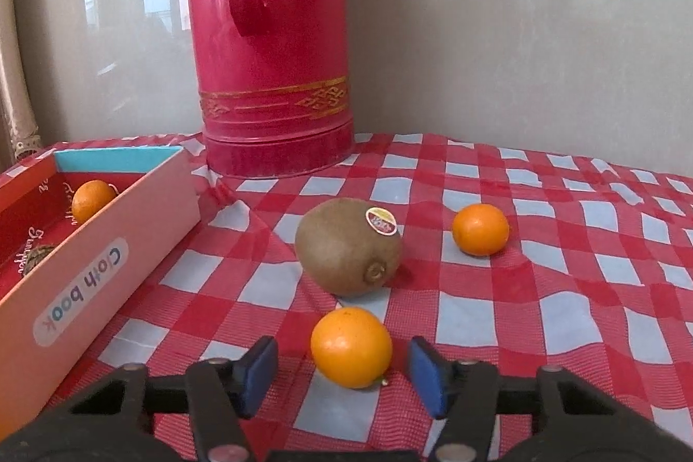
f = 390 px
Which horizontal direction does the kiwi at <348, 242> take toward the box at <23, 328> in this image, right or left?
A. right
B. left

B. left

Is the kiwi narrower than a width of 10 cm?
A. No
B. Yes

B. Yes

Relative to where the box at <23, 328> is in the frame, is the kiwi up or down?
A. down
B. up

B. up

